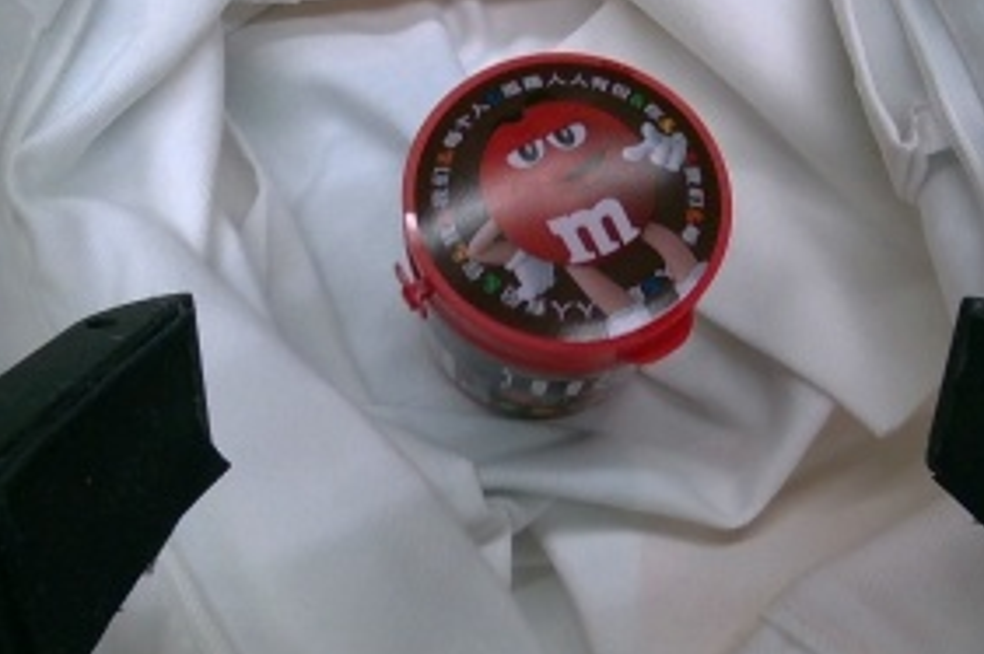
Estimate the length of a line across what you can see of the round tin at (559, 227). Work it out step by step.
Actual size ≈ 6.6 cm
Edges: (463, 82), (649, 362)
Size in the image = √((649 - 463)² + (362 - 82)²) = 336 px
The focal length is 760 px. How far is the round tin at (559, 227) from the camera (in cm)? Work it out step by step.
Depth = focal length × actual size / size in the image = 760 × 6.6 / 336 = 14.9 cm
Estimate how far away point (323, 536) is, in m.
0.14
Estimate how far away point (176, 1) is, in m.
0.18
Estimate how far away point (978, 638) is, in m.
0.13
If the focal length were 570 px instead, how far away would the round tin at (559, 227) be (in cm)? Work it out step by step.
Depth = focal length × actual size / size in the image = 570 × 6.6 / 336 = 11.2 cm
